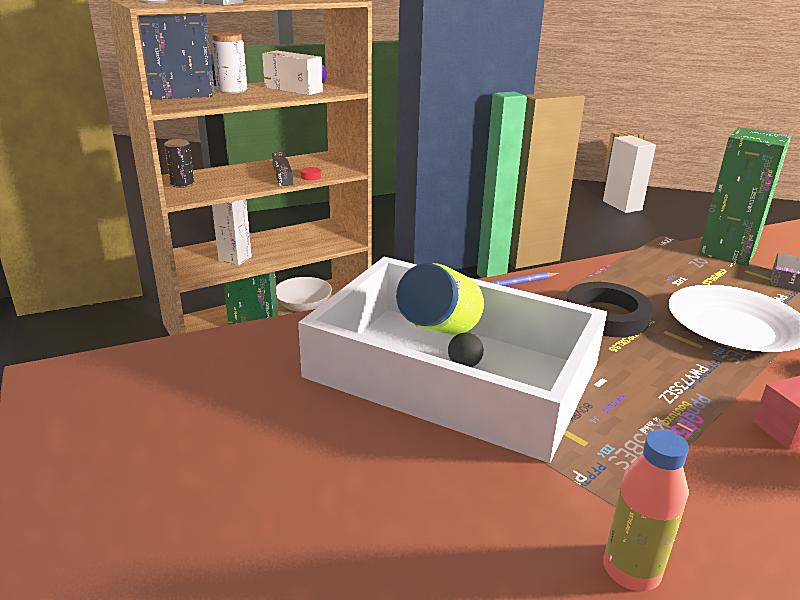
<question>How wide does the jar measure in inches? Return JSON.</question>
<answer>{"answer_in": 2.8}</answer>
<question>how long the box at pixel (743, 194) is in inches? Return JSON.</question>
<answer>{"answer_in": 8.1}</answer>
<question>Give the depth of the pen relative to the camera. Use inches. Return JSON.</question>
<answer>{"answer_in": 39.6}</answer>
